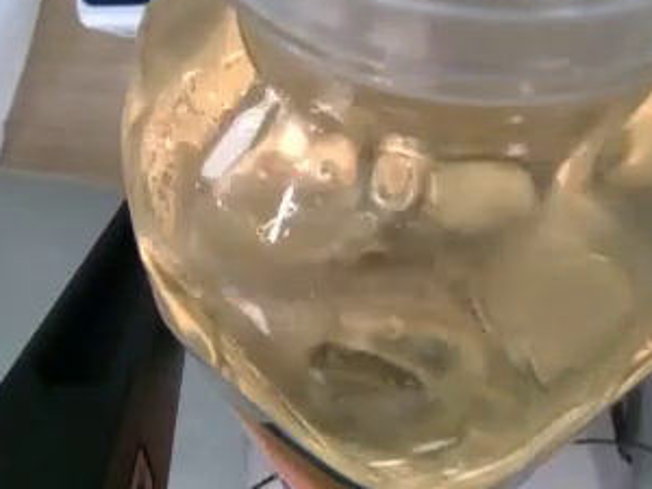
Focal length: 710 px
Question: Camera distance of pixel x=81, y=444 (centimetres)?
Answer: around 7.6 centimetres

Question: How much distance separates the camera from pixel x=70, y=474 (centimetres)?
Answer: around 7.3 centimetres

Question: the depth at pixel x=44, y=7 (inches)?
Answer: around 20.0 inches

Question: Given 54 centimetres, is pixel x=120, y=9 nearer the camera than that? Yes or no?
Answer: yes

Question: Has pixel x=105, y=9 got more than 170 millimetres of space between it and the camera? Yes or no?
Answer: yes

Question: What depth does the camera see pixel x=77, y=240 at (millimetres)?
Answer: around 1485 millimetres

